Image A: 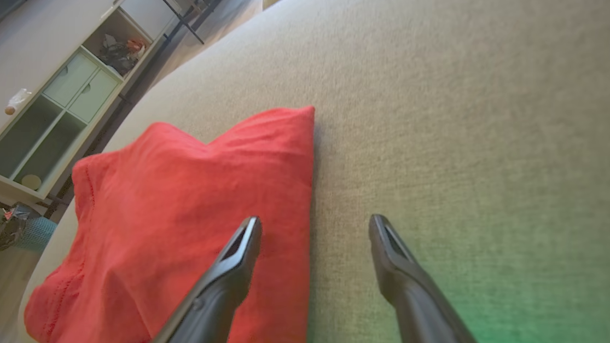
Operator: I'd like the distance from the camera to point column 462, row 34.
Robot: around 5.2 inches
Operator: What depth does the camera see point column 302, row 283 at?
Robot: around 4.2 inches
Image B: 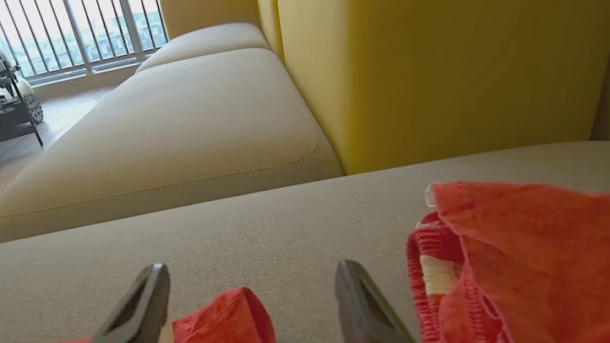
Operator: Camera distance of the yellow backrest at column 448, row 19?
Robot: around 20.8 inches
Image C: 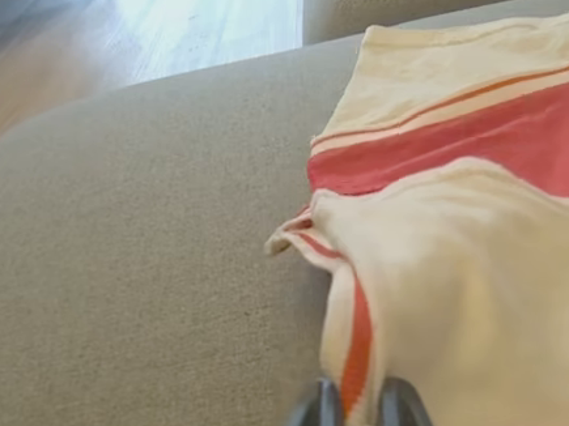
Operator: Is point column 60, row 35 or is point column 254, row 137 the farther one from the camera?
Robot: point column 60, row 35
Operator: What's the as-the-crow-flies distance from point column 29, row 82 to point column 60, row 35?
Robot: around 12.4 inches
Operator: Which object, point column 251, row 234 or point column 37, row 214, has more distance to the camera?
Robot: point column 37, row 214
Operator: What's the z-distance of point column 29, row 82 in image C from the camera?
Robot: around 67.5 inches
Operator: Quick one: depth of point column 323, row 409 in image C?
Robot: around 3.7 inches
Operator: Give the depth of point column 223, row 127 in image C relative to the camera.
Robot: around 13.5 inches
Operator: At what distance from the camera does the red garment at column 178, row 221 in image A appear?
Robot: around 4.5 inches
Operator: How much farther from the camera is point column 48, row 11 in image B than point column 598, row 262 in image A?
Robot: 137.5 inches
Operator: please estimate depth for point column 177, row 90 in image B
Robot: around 40.4 inches
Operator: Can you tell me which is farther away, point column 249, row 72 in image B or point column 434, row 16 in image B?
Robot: point column 249, row 72 in image B
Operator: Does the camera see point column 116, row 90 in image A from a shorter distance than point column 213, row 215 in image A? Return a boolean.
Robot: false
